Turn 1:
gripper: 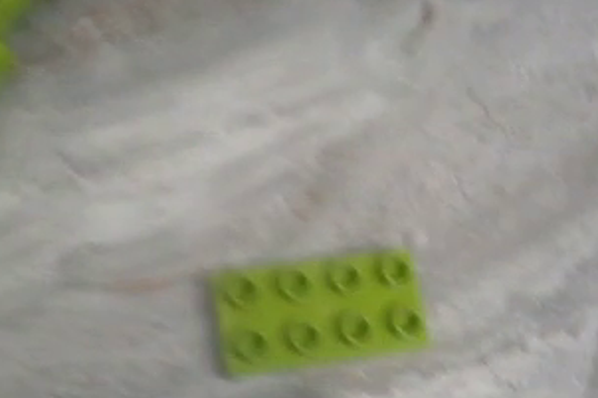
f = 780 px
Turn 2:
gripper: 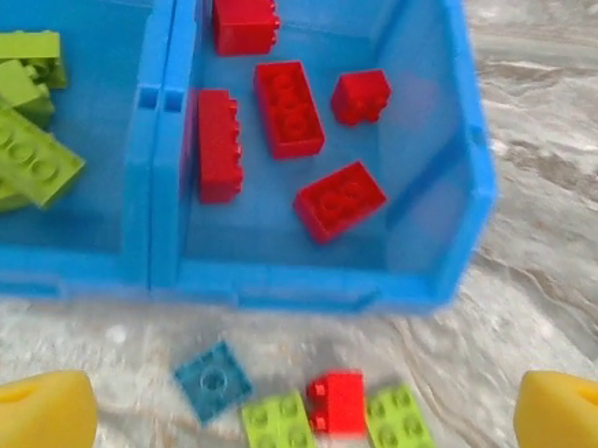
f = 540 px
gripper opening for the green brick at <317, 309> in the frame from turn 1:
31 millimeters
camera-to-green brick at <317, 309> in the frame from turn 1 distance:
235 millimeters
